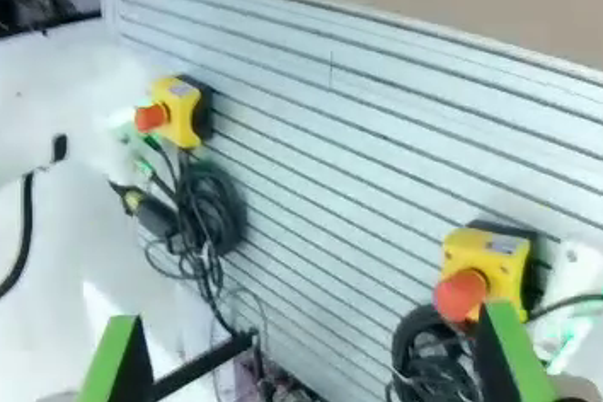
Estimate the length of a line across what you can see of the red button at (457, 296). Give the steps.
Physical span ≈ 4.9 cm
Endpoints: (440, 314), (480, 274)
Span in pixels = √((480 − 440)² + (314 − 274)²) = 57 px
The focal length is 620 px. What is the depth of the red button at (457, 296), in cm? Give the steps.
Distance = focal length × physical span ÷ span in pixels = 620 × 4.9 ÷ 57 = 53.3 cm
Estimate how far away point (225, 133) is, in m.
0.848
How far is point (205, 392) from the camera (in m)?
1.021
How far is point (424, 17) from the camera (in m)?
0.401
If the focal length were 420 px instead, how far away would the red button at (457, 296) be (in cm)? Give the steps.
Distance = focal length × physical span ÷ span in pixels = 420 × 4.9 ÷ 57 = 36.1 cm
